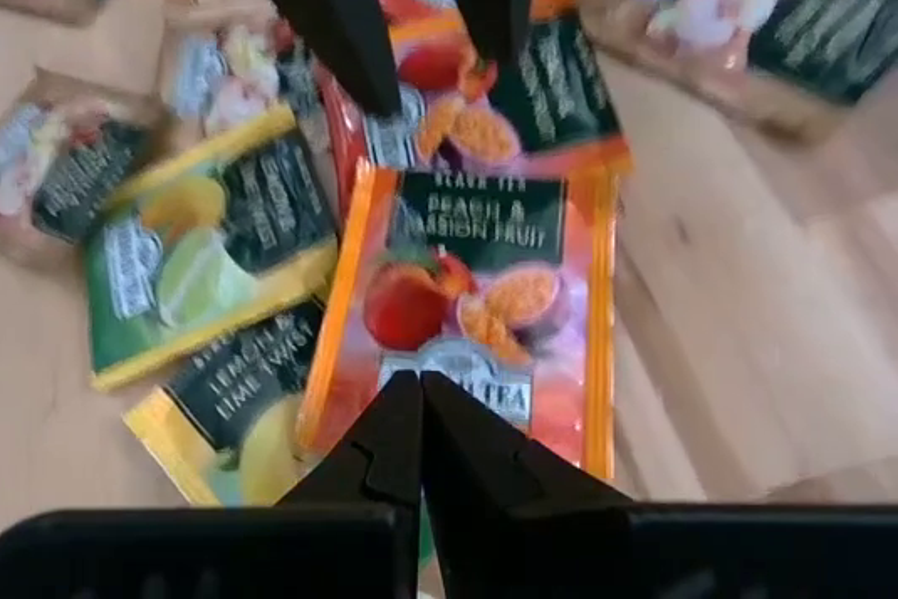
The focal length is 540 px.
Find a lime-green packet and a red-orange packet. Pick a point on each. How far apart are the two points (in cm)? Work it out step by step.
Lime-green packet: at (214, 249), depth ≈ 14.9 cm
Red-orange packet: at (470, 291), depth ≈ 12.7 cm
Offset in the image plane ≈ 6.8 cm
Depth offset = 14.9 - 12.7 = 2.2 cm
Straight-line distance = sqrt(offset in the image plane^2 + depth offset^2) = sqrt(6.8^2 + 2.2^2) = 7.1 cm
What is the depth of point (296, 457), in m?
0.121
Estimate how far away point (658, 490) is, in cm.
10.7
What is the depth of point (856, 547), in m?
0.035
